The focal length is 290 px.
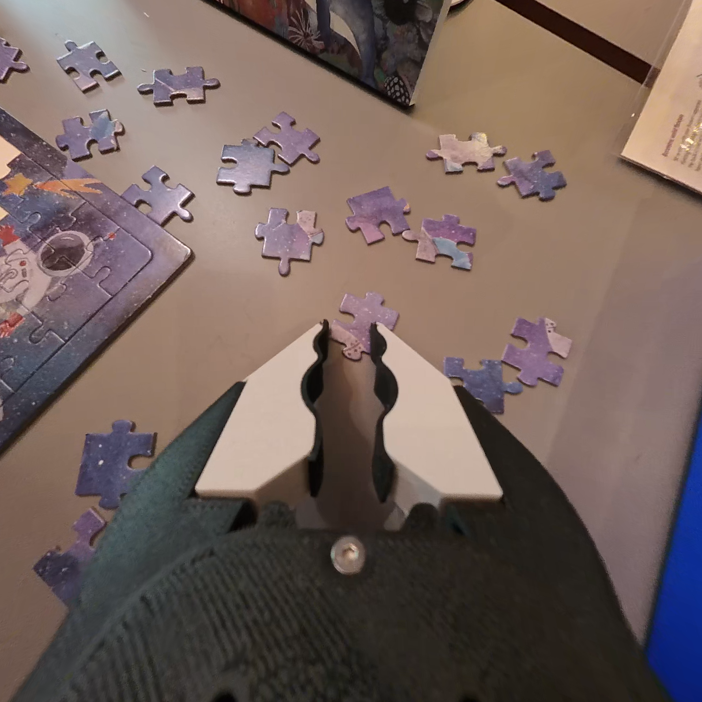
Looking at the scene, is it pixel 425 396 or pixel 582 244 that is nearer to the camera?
pixel 425 396

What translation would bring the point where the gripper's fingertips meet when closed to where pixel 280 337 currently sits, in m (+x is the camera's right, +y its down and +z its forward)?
(-0.037, 0.007, 0.002)

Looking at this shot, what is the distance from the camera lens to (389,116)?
7.46 inches

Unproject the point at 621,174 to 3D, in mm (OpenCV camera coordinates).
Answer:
(169, -111, 184)

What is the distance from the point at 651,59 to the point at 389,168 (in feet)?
0.688

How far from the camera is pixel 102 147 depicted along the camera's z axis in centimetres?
17.6

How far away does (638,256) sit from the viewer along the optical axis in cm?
17.0

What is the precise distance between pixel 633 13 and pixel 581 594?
37.3cm

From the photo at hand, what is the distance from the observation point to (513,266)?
0.551 ft

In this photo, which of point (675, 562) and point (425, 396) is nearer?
point (425, 396)

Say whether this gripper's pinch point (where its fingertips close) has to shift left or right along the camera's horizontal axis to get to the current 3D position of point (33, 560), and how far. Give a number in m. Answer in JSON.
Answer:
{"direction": "left", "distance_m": 0.139}

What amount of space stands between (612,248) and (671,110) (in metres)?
0.115

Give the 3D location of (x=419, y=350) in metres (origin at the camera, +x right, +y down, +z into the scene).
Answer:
(0.036, 0.000, 0.155)

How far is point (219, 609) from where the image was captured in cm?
4.4

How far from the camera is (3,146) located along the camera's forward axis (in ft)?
0.575

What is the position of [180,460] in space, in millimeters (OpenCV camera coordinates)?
(-40, 26, 69)

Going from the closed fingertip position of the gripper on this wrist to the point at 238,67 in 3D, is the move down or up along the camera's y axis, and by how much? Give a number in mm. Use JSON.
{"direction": "up", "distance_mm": 173}

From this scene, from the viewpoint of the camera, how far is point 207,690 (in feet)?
0.122

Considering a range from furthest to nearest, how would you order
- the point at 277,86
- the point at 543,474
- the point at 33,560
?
the point at 277,86 → the point at 33,560 → the point at 543,474

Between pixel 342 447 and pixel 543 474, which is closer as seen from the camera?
pixel 543 474

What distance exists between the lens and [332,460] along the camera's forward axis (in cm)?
14.2

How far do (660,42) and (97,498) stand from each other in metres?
0.449

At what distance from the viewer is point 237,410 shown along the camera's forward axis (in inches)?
3.28

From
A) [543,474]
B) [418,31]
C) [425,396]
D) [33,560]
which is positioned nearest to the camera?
[543,474]

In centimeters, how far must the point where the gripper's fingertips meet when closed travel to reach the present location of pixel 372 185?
9.0

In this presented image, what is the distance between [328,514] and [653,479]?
0.158m

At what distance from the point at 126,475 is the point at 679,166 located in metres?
0.354
